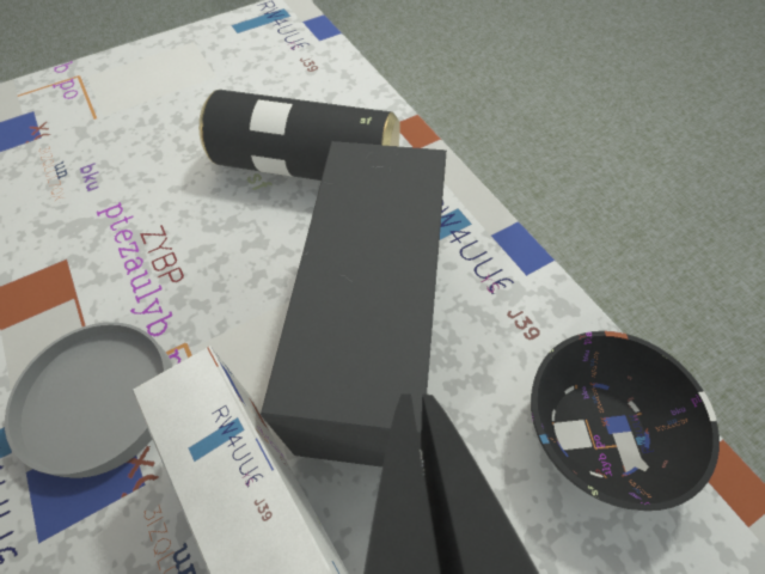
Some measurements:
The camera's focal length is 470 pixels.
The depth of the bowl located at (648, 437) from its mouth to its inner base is 3.1 centimeters.
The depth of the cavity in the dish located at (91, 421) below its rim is 1.0 centimeters.
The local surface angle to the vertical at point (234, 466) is 90°.
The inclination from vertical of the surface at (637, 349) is 15°.
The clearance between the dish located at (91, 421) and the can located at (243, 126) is 13.1 centimeters.
